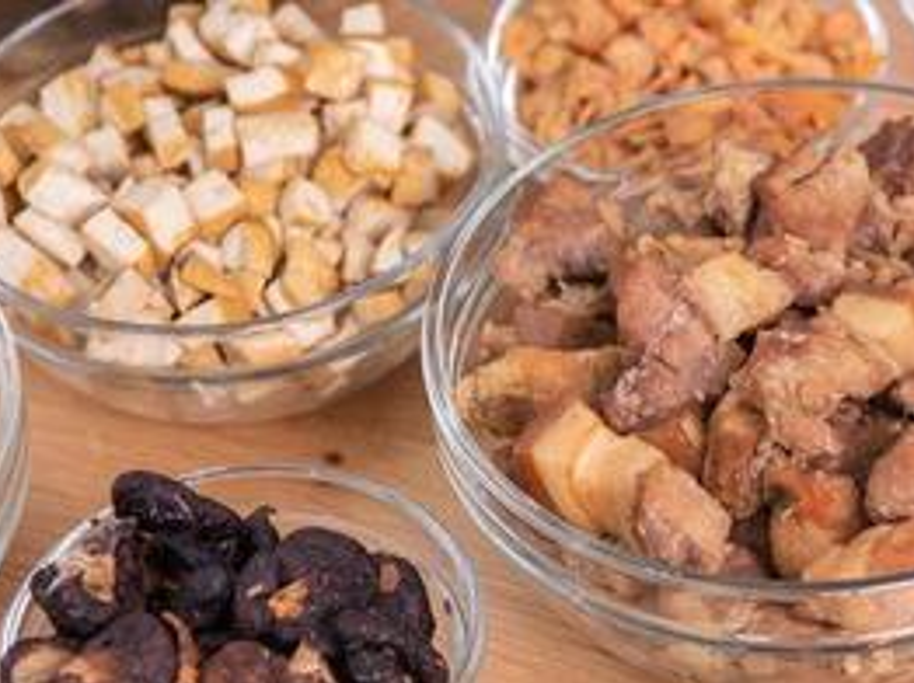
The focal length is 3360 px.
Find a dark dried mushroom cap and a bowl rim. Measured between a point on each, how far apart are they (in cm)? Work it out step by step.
Dark dried mushroom cap: at (92, 580), depth ≈ 70.9 cm
Bowl rim: at (800, 590), depth ≈ 69.7 cm
Offset in the image plane ≈ 14.9 cm
Depth offset = 70.9 - 69.7 = 1.2 cm
Total distance = sqrt(offset in the image plane^2 + depth offset^2) = sqrt(14.9^2 + 1.2^2) = 14.9 cm
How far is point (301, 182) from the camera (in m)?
0.839
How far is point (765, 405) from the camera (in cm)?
72.9
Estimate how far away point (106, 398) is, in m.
0.824
